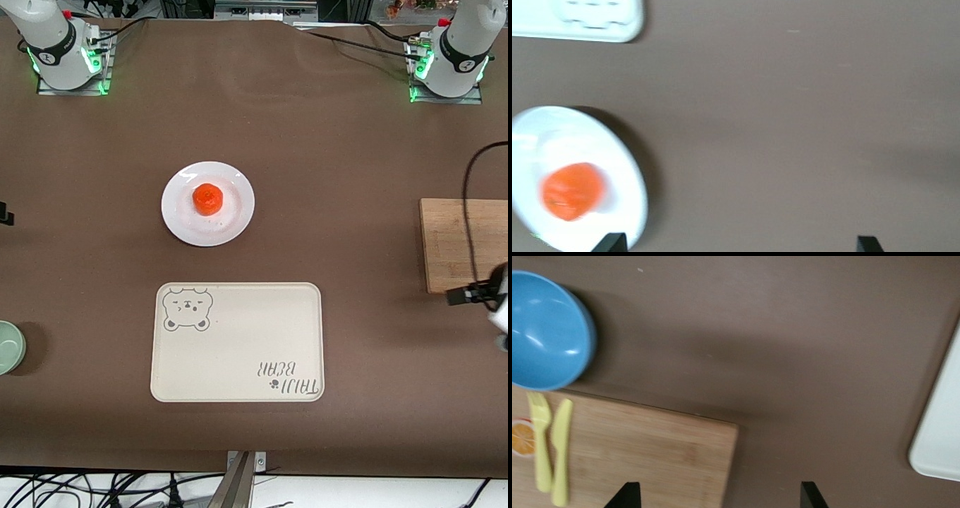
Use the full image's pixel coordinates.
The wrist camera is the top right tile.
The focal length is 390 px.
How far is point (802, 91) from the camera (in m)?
0.432
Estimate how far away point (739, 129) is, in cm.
46.6
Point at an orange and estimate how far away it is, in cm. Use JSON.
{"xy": [572, 190], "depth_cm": 48.9}
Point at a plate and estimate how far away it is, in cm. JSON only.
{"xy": [522, 151], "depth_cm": 53.9}
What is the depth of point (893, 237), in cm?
45.1
